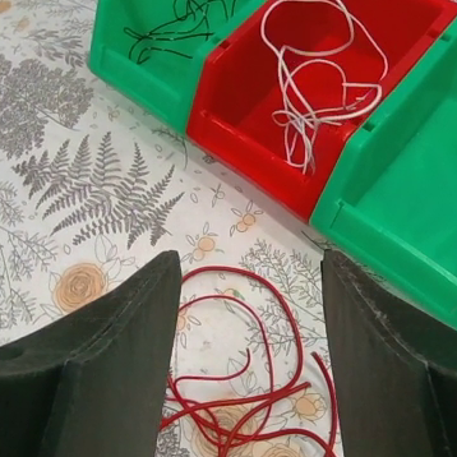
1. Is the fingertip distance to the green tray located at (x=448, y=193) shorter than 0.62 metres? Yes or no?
Yes.
